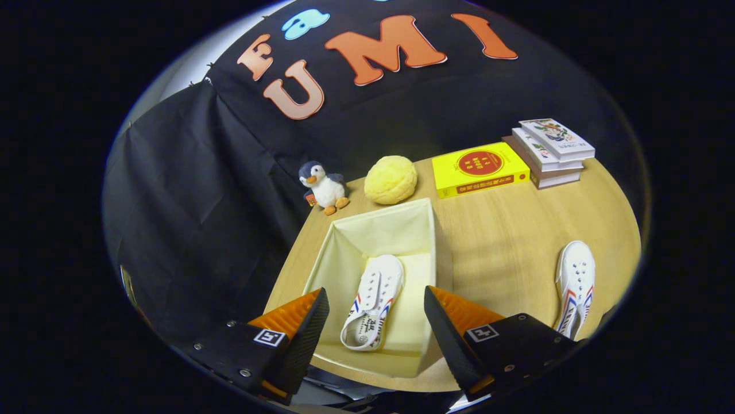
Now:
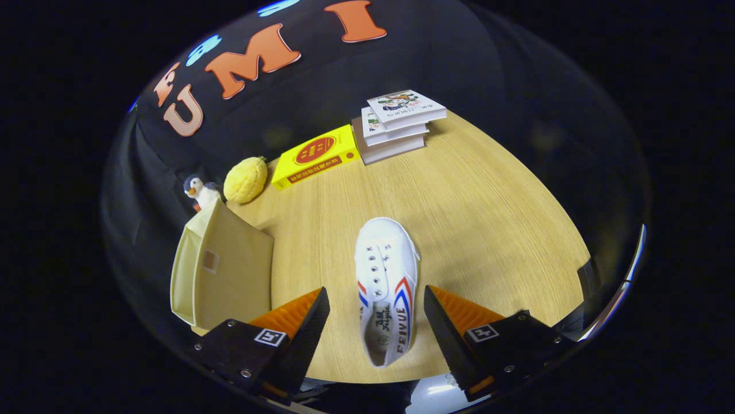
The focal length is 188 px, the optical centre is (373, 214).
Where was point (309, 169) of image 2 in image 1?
[482, 183]
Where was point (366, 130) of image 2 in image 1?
[539, 156]
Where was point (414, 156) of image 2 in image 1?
[574, 188]
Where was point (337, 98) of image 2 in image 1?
[483, 112]
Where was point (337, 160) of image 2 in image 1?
[511, 179]
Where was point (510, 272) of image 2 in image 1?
out of view
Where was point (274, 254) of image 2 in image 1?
[456, 270]
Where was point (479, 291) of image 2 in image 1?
out of view
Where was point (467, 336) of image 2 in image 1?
on the gripper
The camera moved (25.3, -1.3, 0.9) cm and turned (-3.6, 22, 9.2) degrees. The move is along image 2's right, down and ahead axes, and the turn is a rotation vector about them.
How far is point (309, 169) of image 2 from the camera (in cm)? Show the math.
Same point in image 1: (482, 183)
Lens distortion: too large to triangulate
Depth by eye ≈ 46.8 cm
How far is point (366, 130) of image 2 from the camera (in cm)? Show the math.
Same point in image 1: (539, 156)
Lens distortion: too large to triangulate
Depth by eye ≈ 42.2 cm
